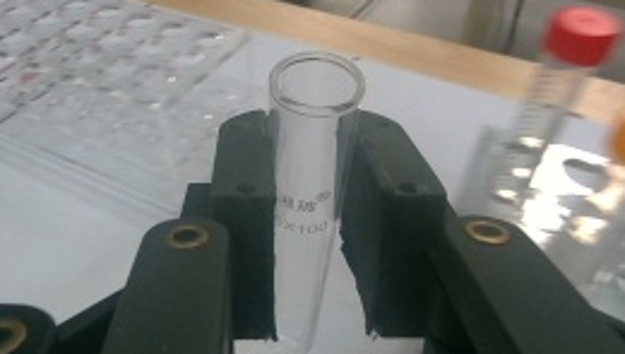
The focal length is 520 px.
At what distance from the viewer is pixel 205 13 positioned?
0.496 meters

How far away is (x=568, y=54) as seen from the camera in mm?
173

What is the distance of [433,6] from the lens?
210.5 cm

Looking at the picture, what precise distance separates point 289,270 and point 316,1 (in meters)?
2.089

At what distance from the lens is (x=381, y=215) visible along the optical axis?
0.079 m

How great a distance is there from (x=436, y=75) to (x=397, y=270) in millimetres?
377

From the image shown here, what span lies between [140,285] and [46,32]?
0.869 feet

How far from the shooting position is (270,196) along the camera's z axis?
7.7 centimetres

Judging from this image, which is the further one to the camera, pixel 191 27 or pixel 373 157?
pixel 191 27

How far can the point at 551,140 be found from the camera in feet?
0.652

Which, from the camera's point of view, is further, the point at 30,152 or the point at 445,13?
the point at 445,13

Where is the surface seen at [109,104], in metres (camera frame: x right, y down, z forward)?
(-0.098, -0.035, 0.243)

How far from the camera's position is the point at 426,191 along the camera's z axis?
0.079 m

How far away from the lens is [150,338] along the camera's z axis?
0.054m

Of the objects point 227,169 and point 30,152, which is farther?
point 30,152

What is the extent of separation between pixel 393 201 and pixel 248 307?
0.028 meters

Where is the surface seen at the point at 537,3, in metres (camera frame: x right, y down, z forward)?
(0.884, -0.686, 2.121)
